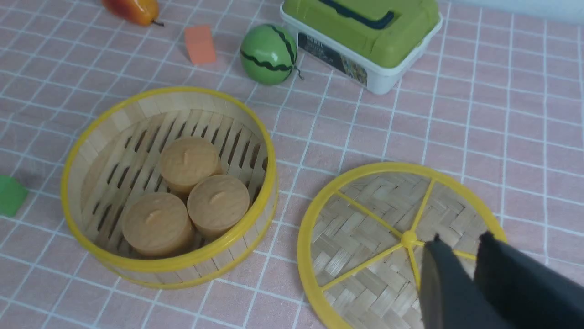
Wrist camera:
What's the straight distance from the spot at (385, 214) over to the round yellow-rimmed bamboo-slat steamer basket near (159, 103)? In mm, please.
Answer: As the crow flies, the spot at (385, 214) to the round yellow-rimmed bamboo-slat steamer basket near (159, 103) is 304 millimeters.
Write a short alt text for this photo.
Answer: A bamboo steamer holding tan buns sits beside its woven lid on a checked tablecloth, with a toy watermelon and a green-lidded container nearby.
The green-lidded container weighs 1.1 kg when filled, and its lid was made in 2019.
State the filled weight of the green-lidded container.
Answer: The green-lidded container weighs 1.1 kg when filled.
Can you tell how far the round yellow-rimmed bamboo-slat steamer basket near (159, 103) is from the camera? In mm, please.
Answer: The camera depth at the round yellow-rimmed bamboo-slat steamer basket near (159, 103) is 514 millimeters.
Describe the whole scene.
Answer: A table covered with a checked cloth is seen from above, with a round bamboo steamer of tan bun-like items on the left and a round woven lid on the right. Toward the back are a small striped watermelon, a pinkish-orange block and a white container with a green lid. Part of a dark gripper shows at the lower right.
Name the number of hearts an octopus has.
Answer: An octopus has three hearts.
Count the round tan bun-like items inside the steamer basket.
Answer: There are three round tan bun-like items in the steamer basket.
